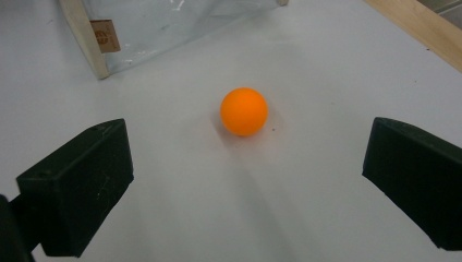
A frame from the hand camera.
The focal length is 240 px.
To slide the orange ball toward the brown tag located at <102, 26>, which way should I push it, right or left, from the camera's view? left
Moving the brown tag located at <102, 26> away from the photo's centre by pulling: which side is the puller on, right or left? left
